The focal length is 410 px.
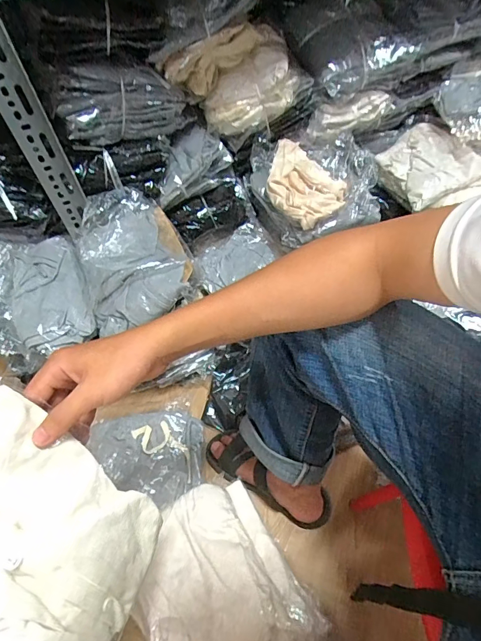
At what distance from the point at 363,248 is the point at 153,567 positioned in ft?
1.94

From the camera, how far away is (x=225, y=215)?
3.082 ft

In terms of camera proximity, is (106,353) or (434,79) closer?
(106,353)

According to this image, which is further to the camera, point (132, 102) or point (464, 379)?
point (132, 102)

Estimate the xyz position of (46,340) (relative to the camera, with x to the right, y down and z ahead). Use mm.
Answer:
(-336, 34, 706)

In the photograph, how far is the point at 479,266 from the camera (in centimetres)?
28.8

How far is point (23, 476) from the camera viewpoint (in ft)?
1.13

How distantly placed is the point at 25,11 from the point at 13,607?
77.7cm

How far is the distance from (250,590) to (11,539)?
0.38 metres

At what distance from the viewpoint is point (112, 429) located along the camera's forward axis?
815 millimetres

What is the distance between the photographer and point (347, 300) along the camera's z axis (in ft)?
1.27

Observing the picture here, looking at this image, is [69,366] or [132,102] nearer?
[69,366]

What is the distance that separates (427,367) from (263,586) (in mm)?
397

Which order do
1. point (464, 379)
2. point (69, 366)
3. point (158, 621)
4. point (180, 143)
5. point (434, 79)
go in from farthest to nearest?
point (434, 79)
point (180, 143)
point (158, 621)
point (464, 379)
point (69, 366)

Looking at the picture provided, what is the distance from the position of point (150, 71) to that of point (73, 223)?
31.7 centimetres

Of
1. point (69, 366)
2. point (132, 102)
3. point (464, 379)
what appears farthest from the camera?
point (132, 102)

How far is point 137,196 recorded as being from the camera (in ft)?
2.70

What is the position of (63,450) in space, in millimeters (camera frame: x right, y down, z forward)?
(-162, 119, 374)

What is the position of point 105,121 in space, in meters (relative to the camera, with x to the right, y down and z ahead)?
(-0.247, -0.364, 0.747)

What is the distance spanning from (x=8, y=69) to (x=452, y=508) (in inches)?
30.46

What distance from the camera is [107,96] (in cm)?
72.4

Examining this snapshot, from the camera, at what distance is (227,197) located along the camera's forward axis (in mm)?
915

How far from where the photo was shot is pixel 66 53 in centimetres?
66.3
